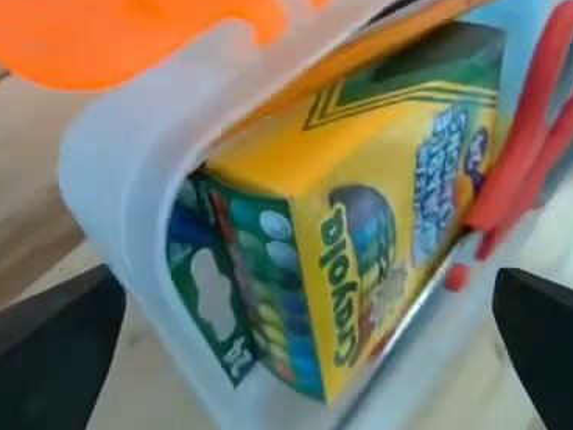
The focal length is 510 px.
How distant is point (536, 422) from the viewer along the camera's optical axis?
0.892 feet

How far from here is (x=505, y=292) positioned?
0.105 metres

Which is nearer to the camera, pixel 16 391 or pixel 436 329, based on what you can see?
pixel 16 391

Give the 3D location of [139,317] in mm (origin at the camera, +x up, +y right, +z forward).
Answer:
(-29, -43, 145)

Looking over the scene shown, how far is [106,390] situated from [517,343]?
0.347ft

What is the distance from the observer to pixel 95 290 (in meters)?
0.090

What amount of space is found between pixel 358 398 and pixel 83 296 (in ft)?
0.436

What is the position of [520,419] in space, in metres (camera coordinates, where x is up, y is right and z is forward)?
(-0.105, 0.120, 0.262)

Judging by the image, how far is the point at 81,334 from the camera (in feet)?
0.281

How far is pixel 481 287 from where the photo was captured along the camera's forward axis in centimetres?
24.1

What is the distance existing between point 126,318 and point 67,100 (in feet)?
0.205

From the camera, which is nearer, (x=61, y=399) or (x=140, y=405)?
(x=61, y=399)

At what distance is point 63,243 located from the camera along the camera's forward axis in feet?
0.435

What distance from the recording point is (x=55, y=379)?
0.255 feet

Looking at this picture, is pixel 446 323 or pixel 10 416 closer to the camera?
pixel 10 416

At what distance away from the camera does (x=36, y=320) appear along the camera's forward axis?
0.249 feet

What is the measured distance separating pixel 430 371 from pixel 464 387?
0.088ft
